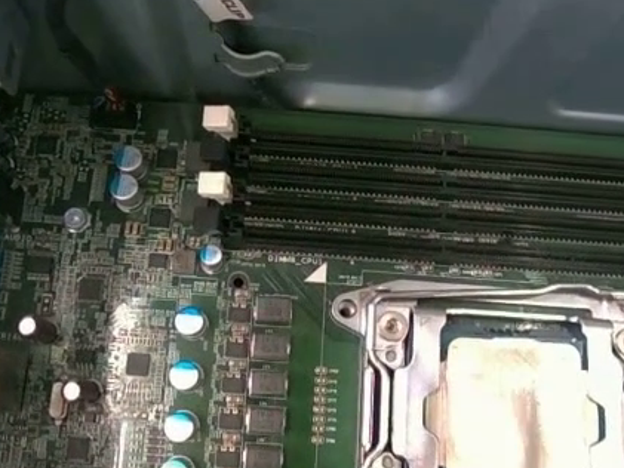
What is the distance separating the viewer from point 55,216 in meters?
0.17

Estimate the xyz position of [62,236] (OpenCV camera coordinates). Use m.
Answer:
(-0.075, 0.001, 0.173)

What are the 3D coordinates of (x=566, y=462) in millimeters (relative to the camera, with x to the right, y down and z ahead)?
(70, 63, 158)

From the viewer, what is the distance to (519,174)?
0.618ft

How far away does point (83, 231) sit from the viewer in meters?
0.17

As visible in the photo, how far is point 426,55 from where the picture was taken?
0.17 m

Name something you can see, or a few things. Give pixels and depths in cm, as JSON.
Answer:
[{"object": "cpu cover", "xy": [503, 307], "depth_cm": 17.6}]

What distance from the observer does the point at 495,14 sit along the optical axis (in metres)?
0.15

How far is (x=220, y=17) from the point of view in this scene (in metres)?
0.15

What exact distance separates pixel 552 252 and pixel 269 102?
9.9 centimetres

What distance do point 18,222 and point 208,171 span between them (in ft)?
0.19

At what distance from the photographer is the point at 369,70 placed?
6.99 inches

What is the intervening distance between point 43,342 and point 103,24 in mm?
89

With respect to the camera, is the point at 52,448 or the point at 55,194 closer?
the point at 52,448

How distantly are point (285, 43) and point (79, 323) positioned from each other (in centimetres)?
9.9

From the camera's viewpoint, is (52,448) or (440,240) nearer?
(52,448)

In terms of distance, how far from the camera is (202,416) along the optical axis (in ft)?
0.53
